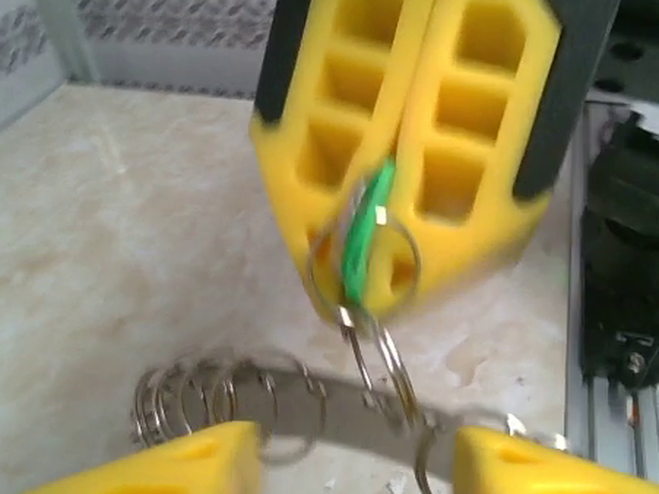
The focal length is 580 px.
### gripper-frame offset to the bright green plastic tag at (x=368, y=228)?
0.002 m right / 0.034 m up / 0.014 m forward.

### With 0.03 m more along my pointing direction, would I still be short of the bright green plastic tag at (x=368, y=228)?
No.

